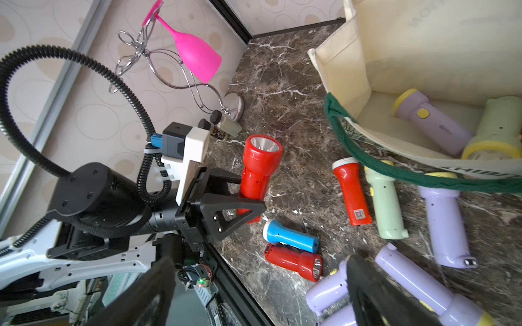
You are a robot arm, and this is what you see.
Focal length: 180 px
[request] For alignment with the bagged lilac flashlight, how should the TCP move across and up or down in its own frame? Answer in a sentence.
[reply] Move 27.3 centimeters to the right and 0.8 centimeters up.
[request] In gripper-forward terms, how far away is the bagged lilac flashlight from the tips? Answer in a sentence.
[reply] The bagged lilac flashlight is 22.5 centimeters ahead.
